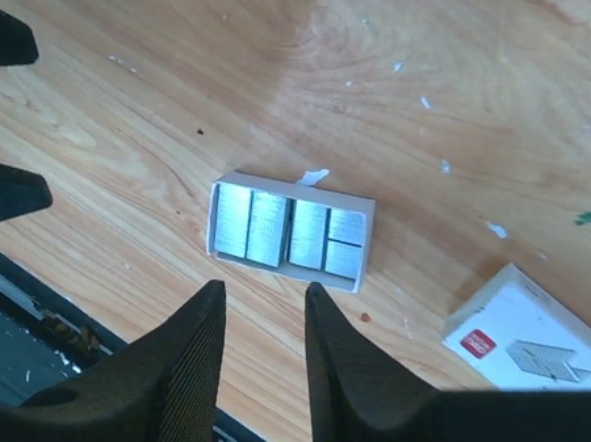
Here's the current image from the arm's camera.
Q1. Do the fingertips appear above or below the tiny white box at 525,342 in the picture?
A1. above

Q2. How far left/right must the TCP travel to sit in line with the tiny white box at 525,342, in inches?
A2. 3.1 in right

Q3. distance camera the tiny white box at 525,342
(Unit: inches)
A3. about 6.7 in

